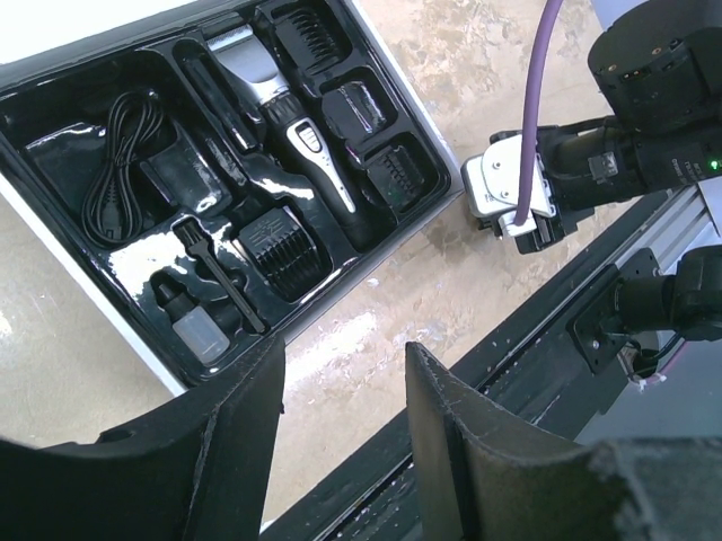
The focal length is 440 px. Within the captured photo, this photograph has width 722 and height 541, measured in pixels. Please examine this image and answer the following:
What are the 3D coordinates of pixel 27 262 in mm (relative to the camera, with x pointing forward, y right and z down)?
(266, -209, -7)

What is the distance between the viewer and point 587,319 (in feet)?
1.631

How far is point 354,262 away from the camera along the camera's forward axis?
313 millimetres

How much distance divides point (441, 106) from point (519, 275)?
7.66 inches

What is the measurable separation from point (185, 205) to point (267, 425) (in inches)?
8.19

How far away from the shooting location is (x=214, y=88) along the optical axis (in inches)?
11.25

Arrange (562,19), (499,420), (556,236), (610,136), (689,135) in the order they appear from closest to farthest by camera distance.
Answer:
(499,420), (689,135), (610,136), (556,236), (562,19)

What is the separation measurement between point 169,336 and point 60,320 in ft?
0.262

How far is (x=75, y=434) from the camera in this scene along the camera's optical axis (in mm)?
266

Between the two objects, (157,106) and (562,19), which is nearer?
(157,106)

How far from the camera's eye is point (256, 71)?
1.004 ft

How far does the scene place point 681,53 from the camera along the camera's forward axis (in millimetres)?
230

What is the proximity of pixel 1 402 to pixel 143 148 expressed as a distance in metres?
0.174

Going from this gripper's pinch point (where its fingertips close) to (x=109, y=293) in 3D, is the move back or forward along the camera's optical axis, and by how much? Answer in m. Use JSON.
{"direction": "forward", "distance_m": 0.089}

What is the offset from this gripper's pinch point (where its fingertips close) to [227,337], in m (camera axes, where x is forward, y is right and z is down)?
(0.121, -0.078, 0.015)

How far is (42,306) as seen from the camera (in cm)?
26.7

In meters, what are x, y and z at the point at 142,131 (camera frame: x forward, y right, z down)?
(0.281, -0.146, -0.092)

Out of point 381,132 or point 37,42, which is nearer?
point 37,42

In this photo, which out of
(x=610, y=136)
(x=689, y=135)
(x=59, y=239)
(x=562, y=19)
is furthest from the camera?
(x=562, y=19)

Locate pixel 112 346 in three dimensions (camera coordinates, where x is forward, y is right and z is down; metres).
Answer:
(0.282, -0.166, 0.047)

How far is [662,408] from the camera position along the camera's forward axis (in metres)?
0.553

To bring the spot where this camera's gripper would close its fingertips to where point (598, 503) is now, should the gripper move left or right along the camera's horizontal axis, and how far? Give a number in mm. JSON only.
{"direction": "right", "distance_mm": 27}

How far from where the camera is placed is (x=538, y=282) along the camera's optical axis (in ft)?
1.586

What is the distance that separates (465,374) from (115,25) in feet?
1.237

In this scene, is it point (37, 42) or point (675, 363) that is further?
point (675, 363)

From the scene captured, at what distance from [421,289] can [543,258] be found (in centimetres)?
17.3

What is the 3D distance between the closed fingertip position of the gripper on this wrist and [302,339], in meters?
0.203
